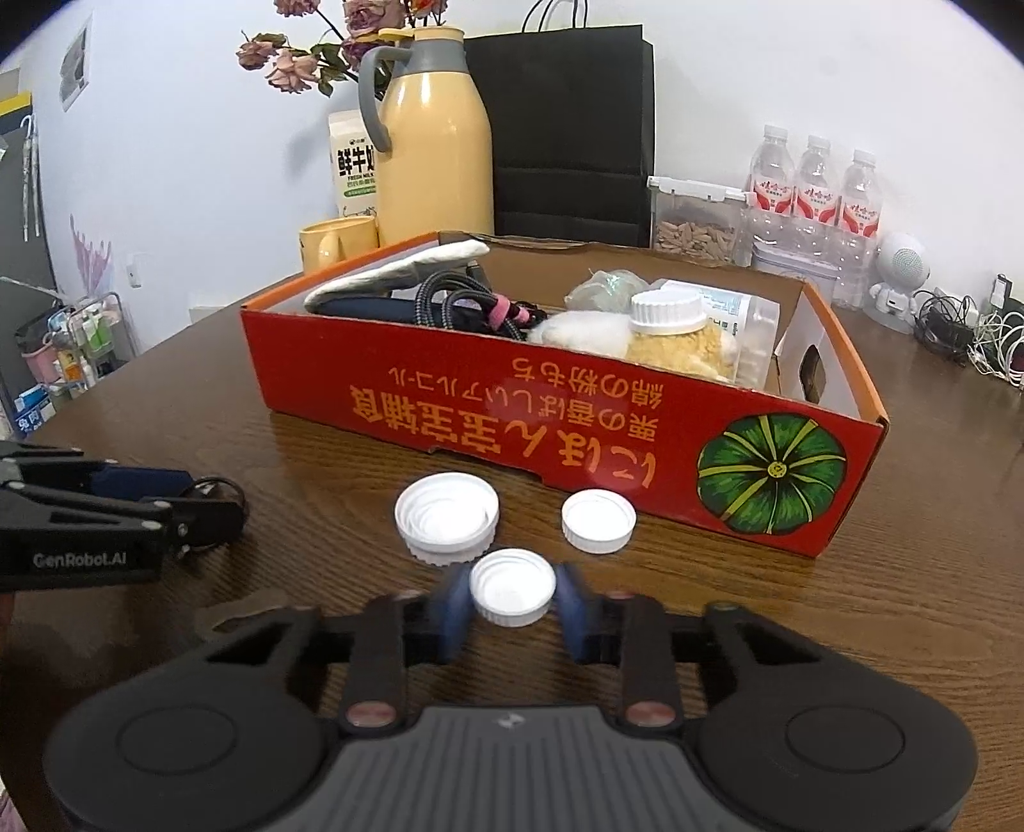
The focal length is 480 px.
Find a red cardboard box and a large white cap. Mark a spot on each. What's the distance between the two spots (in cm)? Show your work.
Red cardboard box: pixel (512, 409), depth ≈ 19.6 cm
Large white cap: pixel (446, 515), depth ≈ 18.2 cm
Offset across the image ≈ 4.9 cm
Depth offset = 19.6 − 18.2 = 1.4 cm
Total distance = √(offset across the image² + depth offset²) = √(4.9² + 1.4²) = 5.1 cm
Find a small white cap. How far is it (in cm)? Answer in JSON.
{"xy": [512, 585], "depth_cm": 16.0}
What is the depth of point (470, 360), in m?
0.188
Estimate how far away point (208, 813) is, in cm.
3.2
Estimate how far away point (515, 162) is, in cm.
52.2
